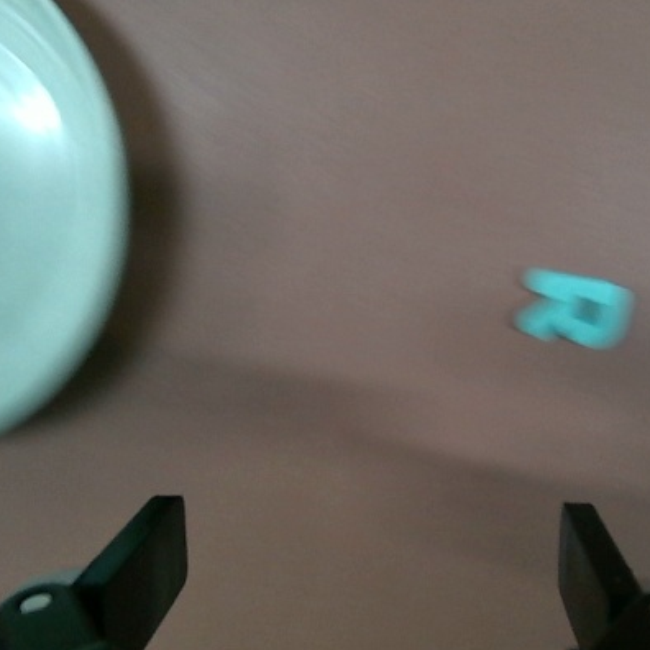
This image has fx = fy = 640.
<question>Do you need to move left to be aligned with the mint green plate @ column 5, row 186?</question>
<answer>yes</answer>
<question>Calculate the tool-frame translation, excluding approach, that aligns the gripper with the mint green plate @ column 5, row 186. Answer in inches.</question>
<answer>Shift 5.8 in left and 3.8 in up.</answer>
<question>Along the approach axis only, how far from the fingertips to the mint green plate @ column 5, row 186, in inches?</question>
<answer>Around 3.4 in forward.</answer>
